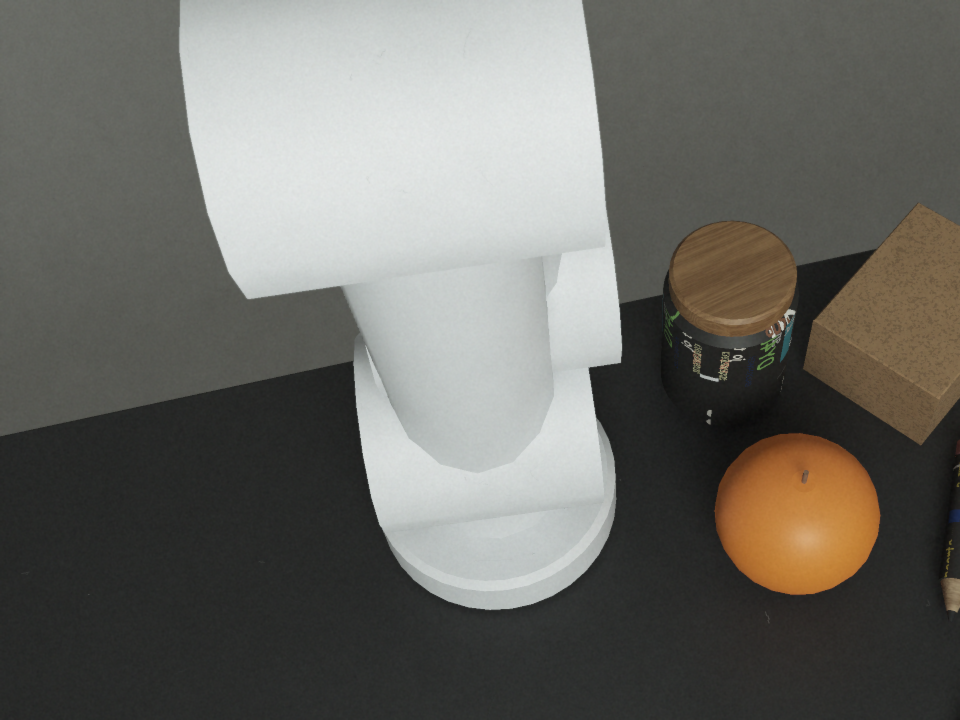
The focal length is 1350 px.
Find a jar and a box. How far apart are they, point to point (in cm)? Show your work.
Jar: at (727, 322), depth ≈ 65.9 cm
Box: at (897, 328), depth ≈ 71.0 cm
Offset in the image plane ≈ 9.9 cm
Depth offset = 71.0 − 65.9 = 5.1 cm
Straight-line distance = √(offset in the image plane² + depth offset²) = √(9.9² + 5.1²) = 11.1 cm
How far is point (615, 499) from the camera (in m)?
0.72
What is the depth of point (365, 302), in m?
0.46
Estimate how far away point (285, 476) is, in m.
0.76
